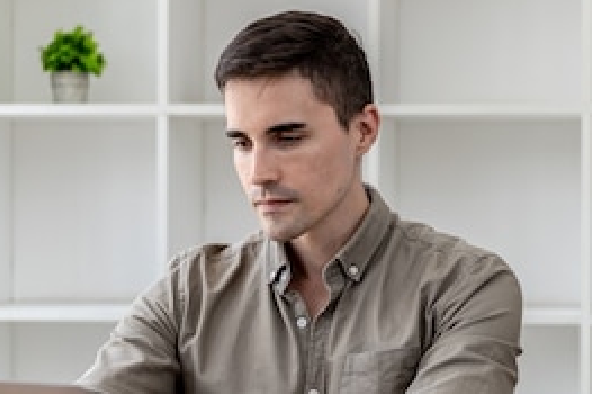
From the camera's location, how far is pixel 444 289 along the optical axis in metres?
2.42

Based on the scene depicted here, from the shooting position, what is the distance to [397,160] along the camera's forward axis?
3638 millimetres

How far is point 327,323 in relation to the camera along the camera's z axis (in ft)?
8.04

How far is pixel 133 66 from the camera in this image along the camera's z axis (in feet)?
12.4

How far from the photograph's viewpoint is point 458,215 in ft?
11.9

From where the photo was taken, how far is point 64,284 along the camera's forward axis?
382 centimetres

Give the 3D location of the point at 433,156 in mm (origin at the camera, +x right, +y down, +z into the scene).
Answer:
(312, -93, 3651)

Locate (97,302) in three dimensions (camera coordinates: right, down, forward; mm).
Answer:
(-449, 242, 3724)

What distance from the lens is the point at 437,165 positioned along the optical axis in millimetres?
3648

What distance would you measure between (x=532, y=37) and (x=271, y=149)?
139 centimetres

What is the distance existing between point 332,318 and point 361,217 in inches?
6.8

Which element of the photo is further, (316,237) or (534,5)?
(534,5)

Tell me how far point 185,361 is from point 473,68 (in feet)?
4.62

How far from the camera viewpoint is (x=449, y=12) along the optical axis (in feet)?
12.0

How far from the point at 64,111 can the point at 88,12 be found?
419 millimetres

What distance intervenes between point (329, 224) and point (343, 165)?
0.31ft

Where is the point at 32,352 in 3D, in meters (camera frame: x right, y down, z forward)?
(-0.61, 0.36, 3.84)

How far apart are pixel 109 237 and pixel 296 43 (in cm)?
150

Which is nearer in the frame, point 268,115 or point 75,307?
point 268,115

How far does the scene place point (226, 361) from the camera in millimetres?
2458

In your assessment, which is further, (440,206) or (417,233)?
(440,206)
